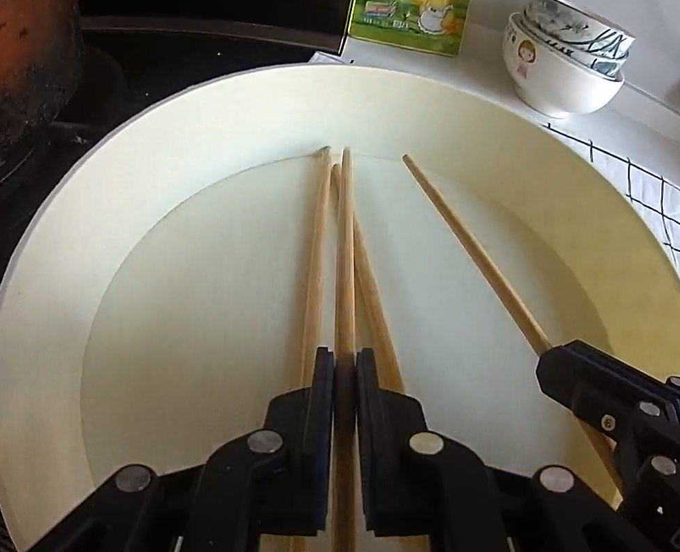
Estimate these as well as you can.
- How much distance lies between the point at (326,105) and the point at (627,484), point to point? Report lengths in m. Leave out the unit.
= 0.213
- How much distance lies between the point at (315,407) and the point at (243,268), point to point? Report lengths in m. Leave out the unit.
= 0.109
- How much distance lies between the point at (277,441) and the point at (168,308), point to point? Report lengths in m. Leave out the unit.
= 0.113
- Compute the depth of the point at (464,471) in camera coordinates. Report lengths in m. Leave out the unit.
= 0.072
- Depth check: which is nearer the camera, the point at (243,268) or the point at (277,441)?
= point at (277,441)
